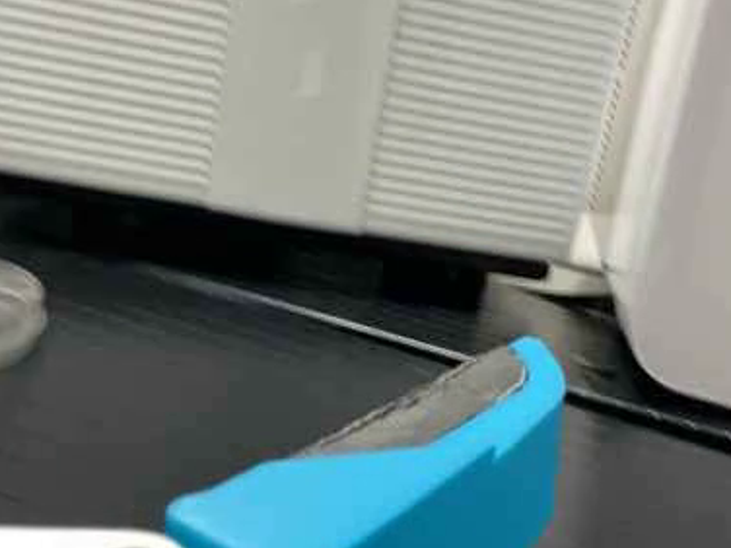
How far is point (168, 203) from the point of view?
48.9cm

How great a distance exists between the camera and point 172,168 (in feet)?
1.548

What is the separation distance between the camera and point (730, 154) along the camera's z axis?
36.3 centimetres

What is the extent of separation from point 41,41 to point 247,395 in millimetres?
234

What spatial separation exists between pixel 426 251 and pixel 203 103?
148 millimetres

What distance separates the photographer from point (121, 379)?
1.138 feet

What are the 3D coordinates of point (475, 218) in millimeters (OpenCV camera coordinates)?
(63, -32, 478)

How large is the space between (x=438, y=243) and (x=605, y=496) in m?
0.203

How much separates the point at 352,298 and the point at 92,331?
14.5cm

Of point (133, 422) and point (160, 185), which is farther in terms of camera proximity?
point (160, 185)

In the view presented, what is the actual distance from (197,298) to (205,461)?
0.157 metres

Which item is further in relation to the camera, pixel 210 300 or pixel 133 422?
pixel 210 300

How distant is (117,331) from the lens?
39.2cm

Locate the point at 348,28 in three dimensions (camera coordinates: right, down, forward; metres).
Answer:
(-0.008, -0.130, 0.446)

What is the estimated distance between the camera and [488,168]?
47.0 centimetres

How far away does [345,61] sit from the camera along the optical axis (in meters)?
0.452

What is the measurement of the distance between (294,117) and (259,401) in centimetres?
17.9

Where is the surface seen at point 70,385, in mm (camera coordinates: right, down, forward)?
(-111, 42, 336)

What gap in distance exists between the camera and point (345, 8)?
1.455 ft

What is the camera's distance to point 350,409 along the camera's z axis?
347 mm
